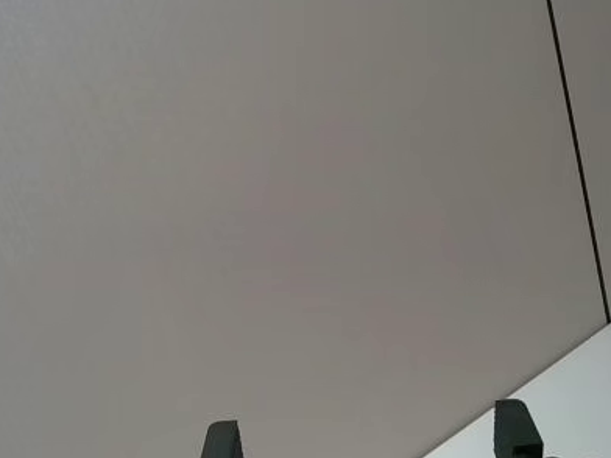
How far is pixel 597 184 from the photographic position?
0.469m

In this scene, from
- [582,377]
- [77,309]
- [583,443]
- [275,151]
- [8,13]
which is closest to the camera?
[8,13]

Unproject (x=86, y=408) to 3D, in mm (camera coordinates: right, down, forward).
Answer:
(-110, 91, 316)

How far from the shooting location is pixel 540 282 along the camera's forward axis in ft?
1.483

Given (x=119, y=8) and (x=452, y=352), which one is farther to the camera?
(x=452, y=352)

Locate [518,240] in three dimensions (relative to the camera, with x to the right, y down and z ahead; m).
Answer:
(0.154, 0.009, 0.437)

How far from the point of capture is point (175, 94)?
31.8 cm

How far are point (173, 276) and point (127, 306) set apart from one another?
2.8 centimetres

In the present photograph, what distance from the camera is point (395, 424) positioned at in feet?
1.329

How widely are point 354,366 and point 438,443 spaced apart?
0.318 feet

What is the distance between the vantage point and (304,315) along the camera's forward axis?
1.200 ft

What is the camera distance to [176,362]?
0.334 meters

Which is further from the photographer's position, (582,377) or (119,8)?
(582,377)

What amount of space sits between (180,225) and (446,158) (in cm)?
17.9

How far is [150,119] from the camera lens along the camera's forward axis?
1.030 ft

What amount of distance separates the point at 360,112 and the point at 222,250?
4.58 inches

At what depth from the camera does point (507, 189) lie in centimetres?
42.6

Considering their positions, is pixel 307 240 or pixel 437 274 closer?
pixel 307 240

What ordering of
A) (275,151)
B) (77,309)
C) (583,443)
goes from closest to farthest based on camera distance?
1. (77,309)
2. (275,151)
3. (583,443)

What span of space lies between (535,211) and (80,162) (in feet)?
1.020

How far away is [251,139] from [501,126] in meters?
0.184

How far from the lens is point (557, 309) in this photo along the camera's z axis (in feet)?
1.524

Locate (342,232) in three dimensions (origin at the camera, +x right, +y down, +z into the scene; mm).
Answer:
(22, 2, 371)
